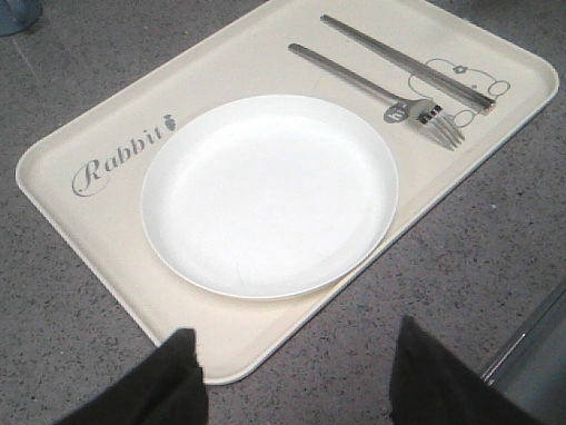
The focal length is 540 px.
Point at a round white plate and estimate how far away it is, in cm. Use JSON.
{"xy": [269, 197], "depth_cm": 40.2}
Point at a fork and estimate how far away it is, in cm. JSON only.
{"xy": [427, 116], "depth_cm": 43.6}
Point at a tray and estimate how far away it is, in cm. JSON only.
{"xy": [81, 175], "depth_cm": 43.2}
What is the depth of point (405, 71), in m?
0.470
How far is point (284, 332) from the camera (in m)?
0.343
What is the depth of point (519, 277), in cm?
35.7
